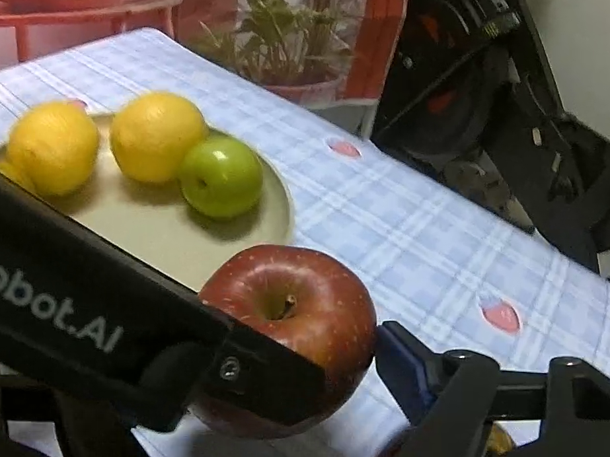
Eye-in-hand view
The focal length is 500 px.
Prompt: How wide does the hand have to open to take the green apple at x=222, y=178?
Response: 4.6 cm or so.

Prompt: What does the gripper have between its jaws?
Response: A red apple

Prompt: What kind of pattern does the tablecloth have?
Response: It has a pale blue and white checked pattern with small pinkish-red strawberry-like motifs.

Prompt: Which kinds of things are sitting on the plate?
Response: Yellow lemon-like fruits and a green apple

